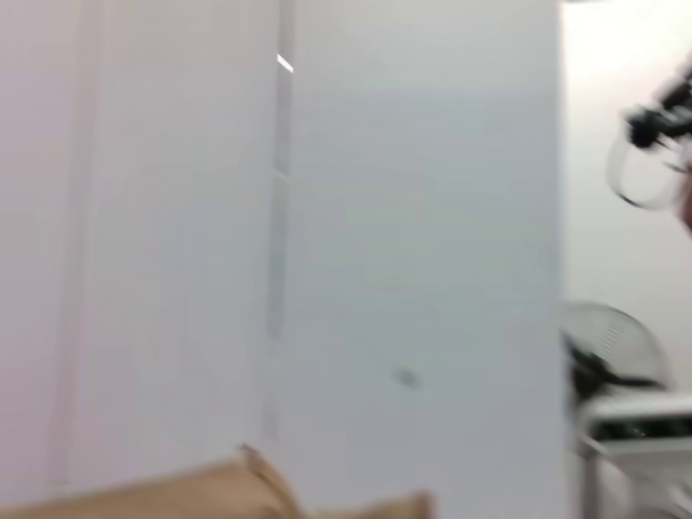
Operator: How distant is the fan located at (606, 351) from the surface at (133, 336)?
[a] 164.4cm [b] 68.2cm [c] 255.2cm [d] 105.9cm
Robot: a
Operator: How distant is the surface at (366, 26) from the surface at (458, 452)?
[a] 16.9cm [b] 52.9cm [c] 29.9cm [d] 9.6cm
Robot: b
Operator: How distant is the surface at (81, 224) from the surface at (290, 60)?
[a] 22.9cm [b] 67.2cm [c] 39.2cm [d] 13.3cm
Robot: c
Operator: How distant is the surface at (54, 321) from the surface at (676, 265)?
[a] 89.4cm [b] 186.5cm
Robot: b
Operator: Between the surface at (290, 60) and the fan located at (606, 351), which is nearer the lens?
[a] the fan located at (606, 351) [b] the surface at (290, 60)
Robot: b
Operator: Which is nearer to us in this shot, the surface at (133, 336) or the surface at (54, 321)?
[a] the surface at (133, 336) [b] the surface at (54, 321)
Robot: b
